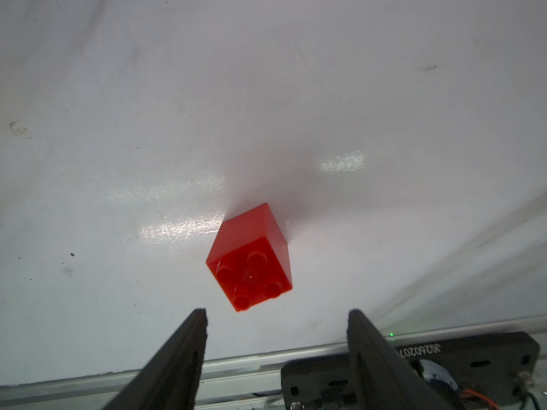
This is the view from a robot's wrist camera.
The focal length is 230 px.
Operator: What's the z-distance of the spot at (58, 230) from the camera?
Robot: About 14.5 cm from the camera.
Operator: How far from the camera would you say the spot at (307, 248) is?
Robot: Around 15.3 cm.
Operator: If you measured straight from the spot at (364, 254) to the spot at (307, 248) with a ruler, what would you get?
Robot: I'd say 3.9 cm.
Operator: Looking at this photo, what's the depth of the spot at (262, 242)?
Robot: 10.7 cm from the camera.
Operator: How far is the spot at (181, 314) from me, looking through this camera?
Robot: It's roughly 17.0 cm from the lens.
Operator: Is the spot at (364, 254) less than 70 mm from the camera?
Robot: No
